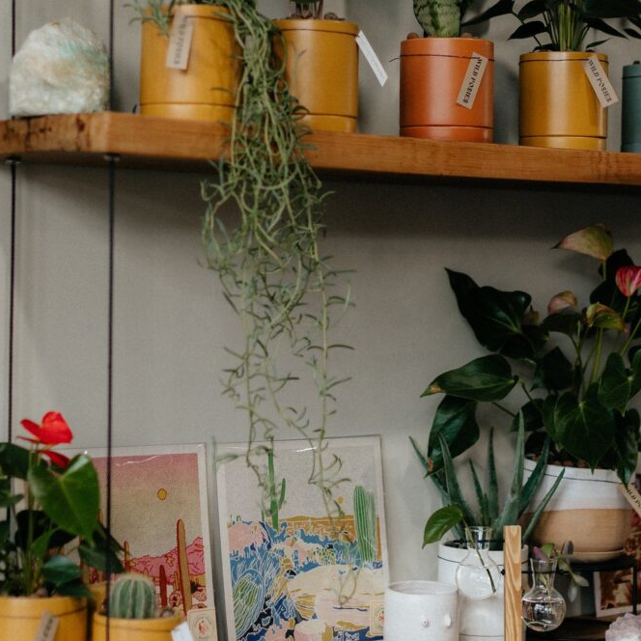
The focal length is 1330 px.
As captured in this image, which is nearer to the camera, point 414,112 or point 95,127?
point 95,127

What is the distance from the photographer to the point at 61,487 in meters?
1.52

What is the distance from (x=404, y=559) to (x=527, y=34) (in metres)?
0.84

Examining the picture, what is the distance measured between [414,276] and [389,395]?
7.6 inches

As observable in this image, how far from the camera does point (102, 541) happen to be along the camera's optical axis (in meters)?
1.68

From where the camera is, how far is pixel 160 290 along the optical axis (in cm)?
186

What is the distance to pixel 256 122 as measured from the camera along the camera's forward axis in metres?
1.63

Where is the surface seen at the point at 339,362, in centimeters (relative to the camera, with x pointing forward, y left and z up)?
(201, -3, -6)

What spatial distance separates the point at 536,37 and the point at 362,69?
0.34 meters

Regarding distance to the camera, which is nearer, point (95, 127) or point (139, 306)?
point (95, 127)

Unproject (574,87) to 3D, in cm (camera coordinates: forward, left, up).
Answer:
(201, -39, 35)

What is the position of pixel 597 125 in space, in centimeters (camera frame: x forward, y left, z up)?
(201, -42, 30)

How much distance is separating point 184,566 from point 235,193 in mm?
518

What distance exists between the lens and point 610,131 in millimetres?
2297

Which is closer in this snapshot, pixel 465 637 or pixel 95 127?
pixel 95 127

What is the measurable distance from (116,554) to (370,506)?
460 mm

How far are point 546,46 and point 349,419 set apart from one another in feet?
2.25

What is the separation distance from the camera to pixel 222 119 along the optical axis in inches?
64.7

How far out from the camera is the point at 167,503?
184cm

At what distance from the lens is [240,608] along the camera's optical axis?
188 centimetres

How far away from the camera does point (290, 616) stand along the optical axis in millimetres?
1923
